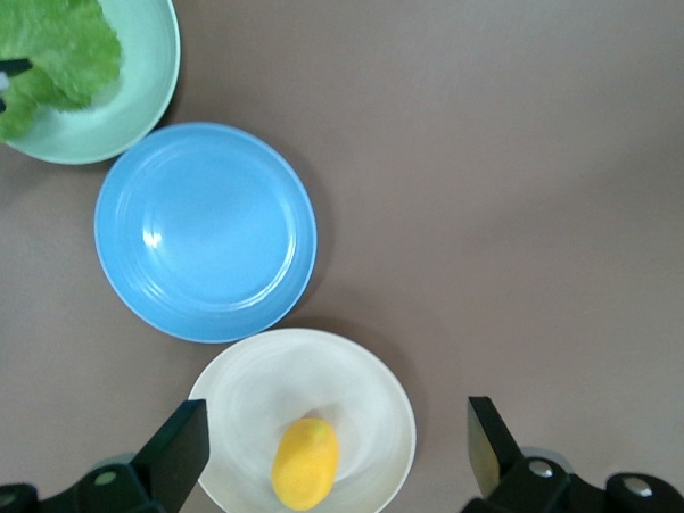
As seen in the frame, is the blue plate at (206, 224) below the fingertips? nope
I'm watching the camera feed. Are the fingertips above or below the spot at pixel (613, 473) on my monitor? above
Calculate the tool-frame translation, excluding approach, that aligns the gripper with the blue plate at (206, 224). left 13.4 centimetres, then up 5.1 centimetres
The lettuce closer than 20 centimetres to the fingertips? nope
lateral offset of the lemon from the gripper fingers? left 3.9 centimetres
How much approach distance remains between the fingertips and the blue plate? 24.8 centimetres
